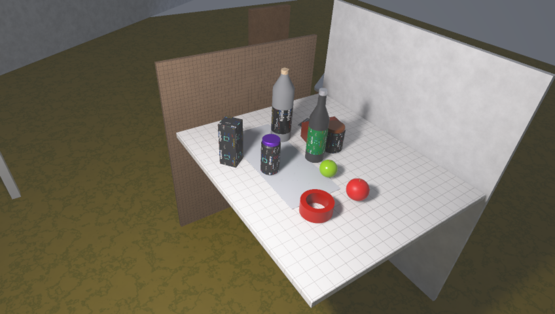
Is the camera closer to pixel (101, 213) than to pixel (214, 125)? Return a boolean.
false

camera to the box at pixel (230, 141) distance pls
1.34 metres

I want to know how far the bottle at pixel (283, 106) is from the box at pixel (230, 141).
0.27 metres

